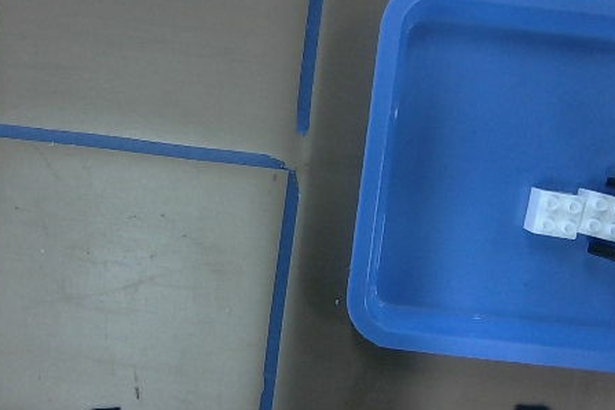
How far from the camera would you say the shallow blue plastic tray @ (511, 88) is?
474 millimeters
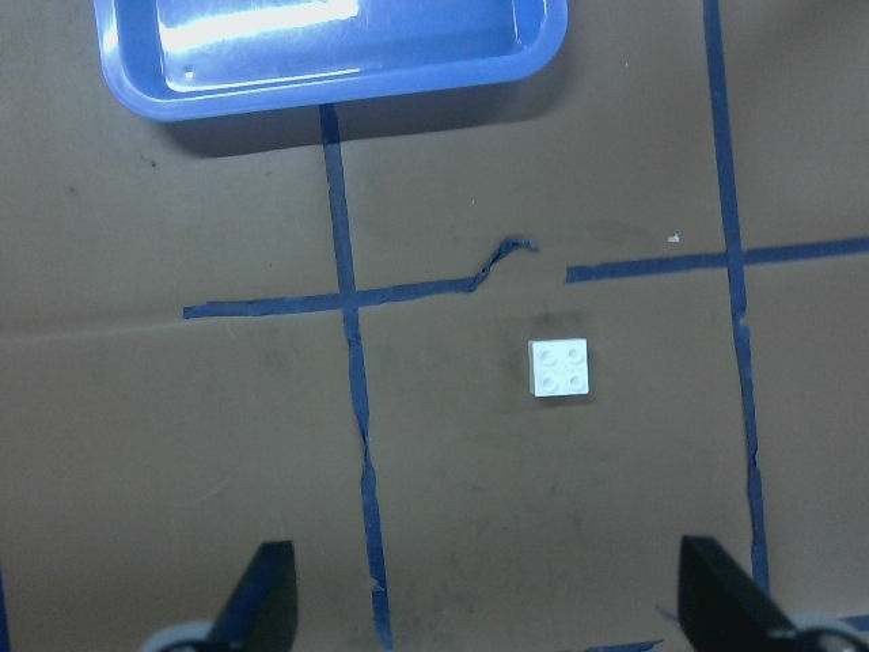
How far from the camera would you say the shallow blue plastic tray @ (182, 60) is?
380 millimeters
